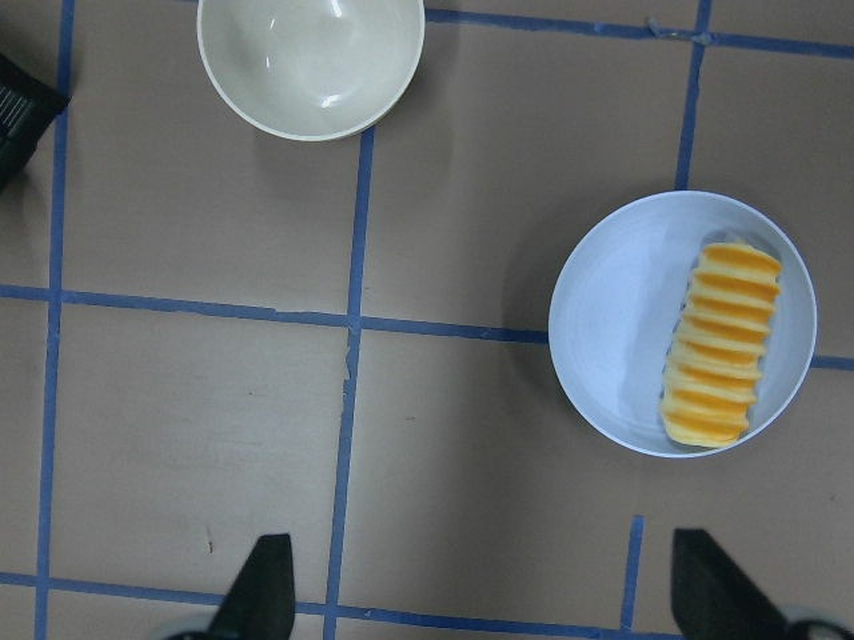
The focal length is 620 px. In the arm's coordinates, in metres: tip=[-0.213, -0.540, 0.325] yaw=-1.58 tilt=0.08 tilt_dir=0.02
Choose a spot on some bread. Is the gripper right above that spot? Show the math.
Bread: at (713, 374)
Where the gripper would land: (451, 380)
Error right in the picture ≈ 0.186 m
Error up in the picture ≈ 0.008 m
Picture right, in the arm's axes = (cos(yaw), sin(yaw)) = (cos(-1.58), sin(-1.58)) = (-0.009, -1.000)
Picture up, in the arm's axes = (-sin(yaw), cos(yaw)) = (1.000, -0.009)
Move = error right × picture right + error up × picture up = 0.186 × (-0.009, -1.000) + 0.008 × (1.000, -0.009) = (0.006, -0.186) m
Target = tip + move = (-0.213, -0.540) + (0.006, -0.186) = (-0.207, -0.726) m
Distance to move = √(0.006² + (-0.186)²) = 0.186 m
Lined up (within 0.02 m)? 0.186 ≥ 0.02, so no
